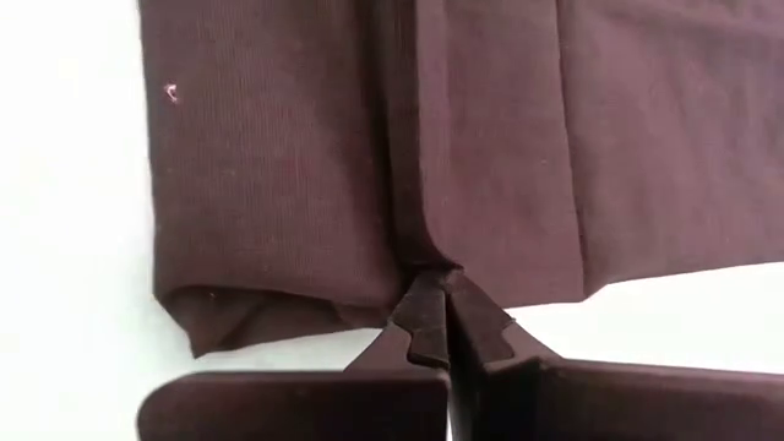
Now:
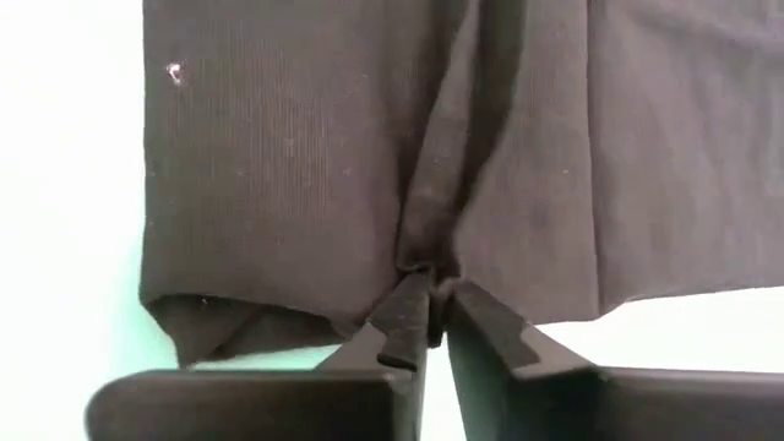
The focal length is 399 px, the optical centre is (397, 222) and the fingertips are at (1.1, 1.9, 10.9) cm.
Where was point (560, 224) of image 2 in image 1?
[543, 211]
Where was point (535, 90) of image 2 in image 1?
[509, 85]
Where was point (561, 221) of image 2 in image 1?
[544, 208]
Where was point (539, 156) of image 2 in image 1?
[517, 148]
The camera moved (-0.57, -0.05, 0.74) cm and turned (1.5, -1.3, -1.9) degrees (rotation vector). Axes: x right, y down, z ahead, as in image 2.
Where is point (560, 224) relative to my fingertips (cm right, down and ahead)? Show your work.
Same point in image 1: (543, 211)
Lens distortion: small
Corrected for the turn = (543, 211) rotated by (-1.5, 1.3, 1.9) degrees = (553, 226)
Parallax in x = 553 − 560 = -7 px, too small to triangulate
Depth ≈ 14.7 cm
Right of the camera = (x − centre x) × depth ÷ focal length = (560 − 397) × 14.7 ÷ 399 = 6.0 cm
Down from the camera = (y − centre y) × depth ÷ focal length = (224 − 222) × 14.7 ÷ 399 = 0.1 cm
Offset = (right, down, depth) − fingertips = (6.0, 0.1, 14.7) − (1.1, 1.9, 10.9) = (4.9, -1.8, 3.8) cm
Between the fingers? no
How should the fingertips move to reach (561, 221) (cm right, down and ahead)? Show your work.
Same point in image 1: (544, 208)
Lens distortion: small
Corrected for the turn = (544, 208) rotated by (-1.5, 1.3, 1.9) degrees = (555, 223)
Parallax in x = 555 − 561 = -6 px, too small to triangulate
Depth ≈ 14.7 cm
Right of the camera = (x − centre x) × depth ÷ focal length = (561 − 397) × 14.7 ÷ 399 = 6.0 cm
Down from the camera = (y − centre y) × depth ÷ focal length = (221 − 222) × 14.7 ÷ 399 = 0.0 cm
Offset = (right, down, depth) − fingertips = (6.0, 0.0, 14.7) − (1.1, 1.9, 10.9) = (4.9, -1.9, 3.8) cm
Between the fingers? no
